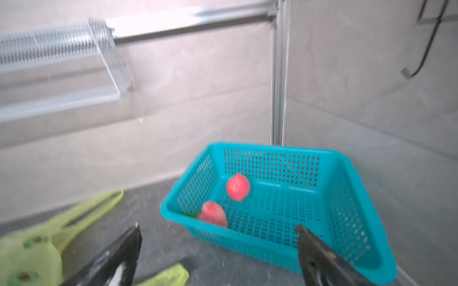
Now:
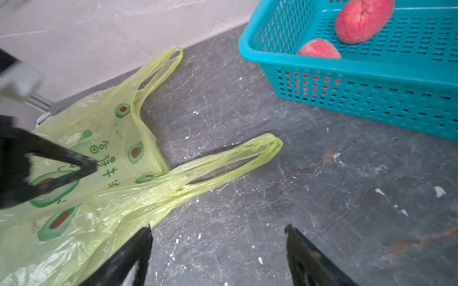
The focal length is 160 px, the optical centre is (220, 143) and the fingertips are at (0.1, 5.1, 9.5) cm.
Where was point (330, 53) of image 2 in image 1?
[216, 214]
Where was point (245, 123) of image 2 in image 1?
[166, 262]
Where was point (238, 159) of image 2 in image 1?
out of view
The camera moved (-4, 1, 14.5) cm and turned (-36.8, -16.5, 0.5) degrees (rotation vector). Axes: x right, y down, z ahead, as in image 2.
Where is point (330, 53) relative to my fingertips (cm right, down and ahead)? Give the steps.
In image 1: (216, 214)
Lens distortion: small
Without the rotation = (216, 214) rotated by (36.8, 16.5, -0.5) degrees = (264, 106)
Parallax in x = 264 − 330 = -66 px
Pixels from centre = 264 − 220 = 44 px
Depth = (focal length × move right − pixels from centre × move ahead) / parallax = (160 × (-4) − 44 × 14.5) / (-66) = (-640 − 638) / (-66) = -1278 / (-66) = 19.4 cm
Right of the camera ≈ 13.3 cm
Down from the camera ≈ -10.1 cm
From the fingertips = (right, down, depth) − fingertips = (13.3, -10.1, 19.4) − (0.1, 5.1, 9.5) = (13.2, -15.2, 9.9) cm
Between the fingers? no
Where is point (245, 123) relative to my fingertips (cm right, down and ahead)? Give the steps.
In image 1: (166, 262)
Lens distortion: small
Without the rotation = (166, 262) rotated by (36.8, 16.5, -0.5) degrees = (221, 140)
Parallax in x = 221 − 245 = -24 px
Pixels from centre = 221 − 220 = 1 px
Depth = (focal length × move right − pixels from centre × move ahead) / parallax = (160 × (-4) − 1 × 14.5) / (-24) = (-640 − 14.5) / (-24) = -654.5 / (-24) = 27.3 cm
Right of the camera ≈ 4.2 cm
Down from the camera ≈ -3.1 cm
From the fingertips = (right, down, depth) − fingertips = (4.2, -3.1, 27.3) − (0.1, 5.1, 9.5) = (4.1, -8.2, 17.8) cm
Between the fingers? no
